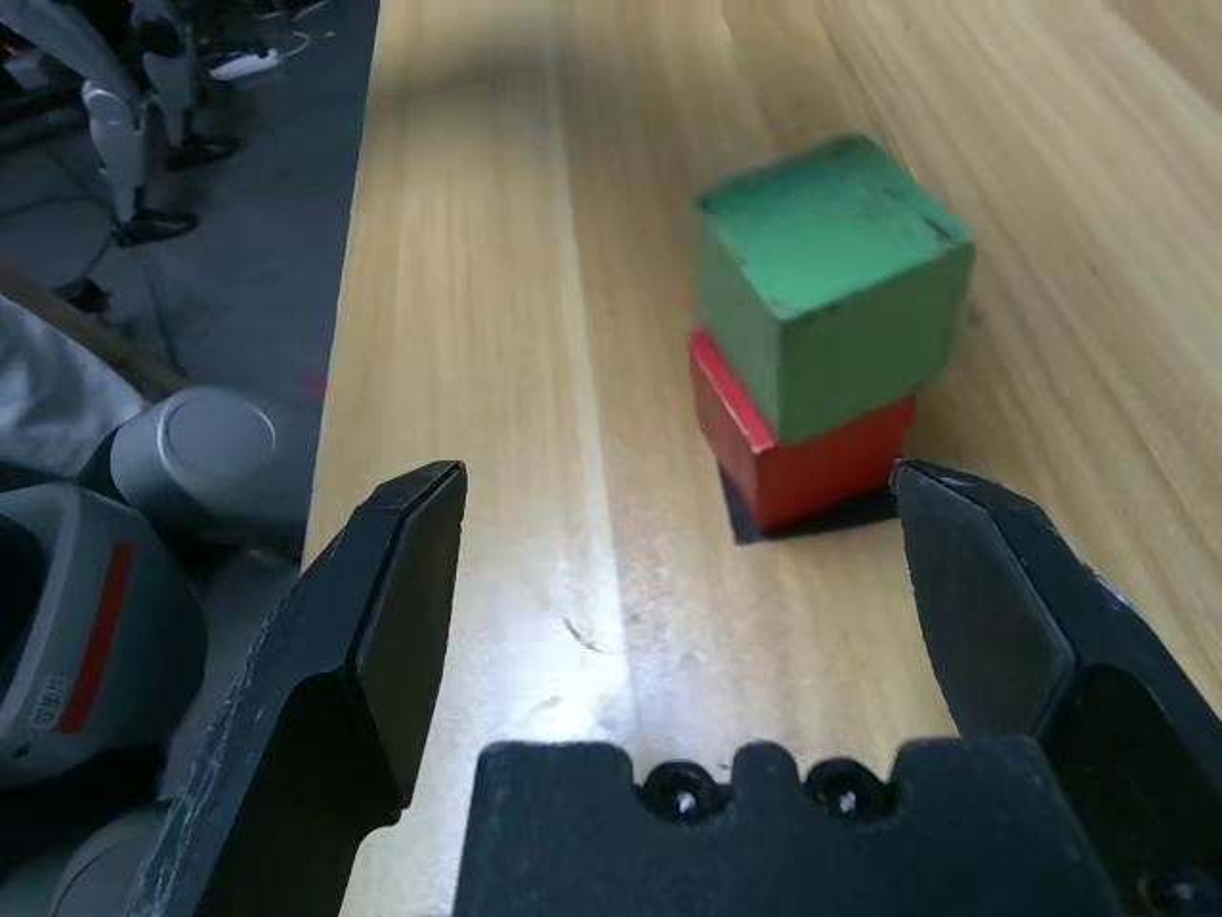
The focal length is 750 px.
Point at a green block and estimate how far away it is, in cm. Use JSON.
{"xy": [833, 262], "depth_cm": 13.9}
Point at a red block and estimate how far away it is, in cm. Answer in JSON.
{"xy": [791, 482], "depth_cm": 17.8}
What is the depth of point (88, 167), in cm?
208.4
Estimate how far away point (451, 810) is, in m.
0.168
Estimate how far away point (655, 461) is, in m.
0.211
